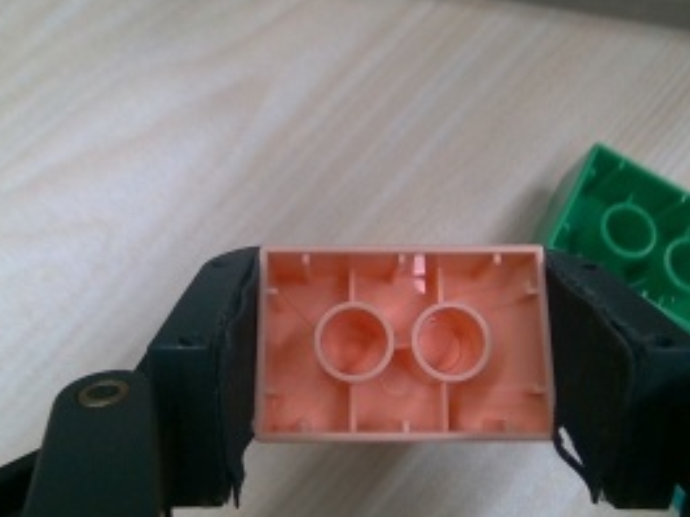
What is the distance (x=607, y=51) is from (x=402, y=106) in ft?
0.225

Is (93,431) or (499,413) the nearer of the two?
(93,431)

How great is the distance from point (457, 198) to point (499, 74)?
4.3 cm

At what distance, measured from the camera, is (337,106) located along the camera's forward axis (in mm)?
162

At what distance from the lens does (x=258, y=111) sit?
6.28 inches

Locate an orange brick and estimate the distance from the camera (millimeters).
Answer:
(402, 345), 92 millimeters

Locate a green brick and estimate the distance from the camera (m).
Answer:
(665, 248), 0.130 m

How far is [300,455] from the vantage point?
132 mm

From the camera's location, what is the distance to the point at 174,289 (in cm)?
14.2

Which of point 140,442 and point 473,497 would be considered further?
point 473,497

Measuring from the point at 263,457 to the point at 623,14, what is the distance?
17.0 cm

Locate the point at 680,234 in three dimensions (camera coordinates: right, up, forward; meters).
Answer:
(0.084, 0.006, 0.141)

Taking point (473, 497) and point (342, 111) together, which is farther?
point (342, 111)

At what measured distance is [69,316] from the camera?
13.8 cm

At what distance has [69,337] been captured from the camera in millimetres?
137

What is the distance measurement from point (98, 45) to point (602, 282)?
14.8cm

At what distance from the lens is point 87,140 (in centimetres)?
15.3

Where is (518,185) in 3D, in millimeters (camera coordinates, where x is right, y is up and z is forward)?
(48, 20, 158)

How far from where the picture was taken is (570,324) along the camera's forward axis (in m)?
0.086
